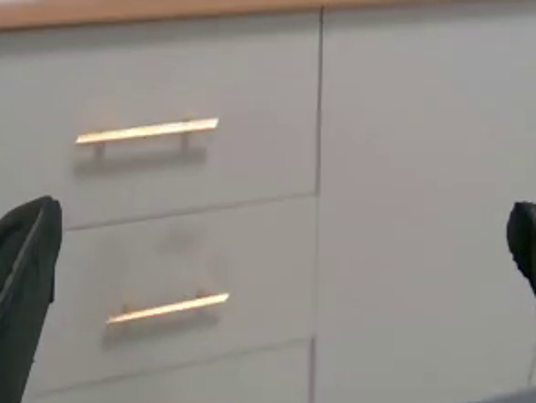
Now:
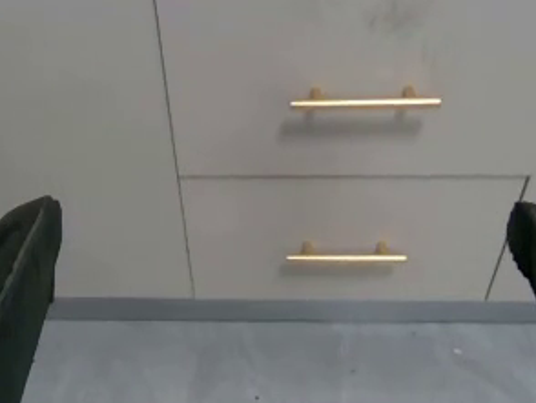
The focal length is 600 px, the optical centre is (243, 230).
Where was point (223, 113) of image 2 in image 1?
[47, 338]
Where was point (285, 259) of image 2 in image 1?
out of view
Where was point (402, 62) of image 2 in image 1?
[191, 271]
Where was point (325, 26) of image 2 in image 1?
[123, 255]
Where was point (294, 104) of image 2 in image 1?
[109, 320]
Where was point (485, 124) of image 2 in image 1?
[268, 304]
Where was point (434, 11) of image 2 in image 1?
[206, 231]
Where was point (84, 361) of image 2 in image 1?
out of view
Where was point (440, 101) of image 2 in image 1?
[228, 294]
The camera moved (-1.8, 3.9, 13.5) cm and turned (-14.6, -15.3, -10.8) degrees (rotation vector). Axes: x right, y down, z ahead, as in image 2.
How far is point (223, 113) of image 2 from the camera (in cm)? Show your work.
Same point in image 1: (47, 338)
Lens distortion: small
Without the rotation = (47, 338) rotated by (14.6, 15.3, 10.8) degrees = (213, 161)
Disparity in y = 161 − 113 = 48 px
Pixels from centre = 161 − 230 = -69 px
Depth = (focal length × move down − pixels from centre × move ahead) / disparity = (600 × 3.9 − (-69) × 13.5) / 48 = (2340 − (-931.5)) / 48 = 3271.5 / 48 = 68.2 cm
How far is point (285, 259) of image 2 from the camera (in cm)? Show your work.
Same point in image 1: out of view, so can't triangulate
Depth ≈ 85.6 cm
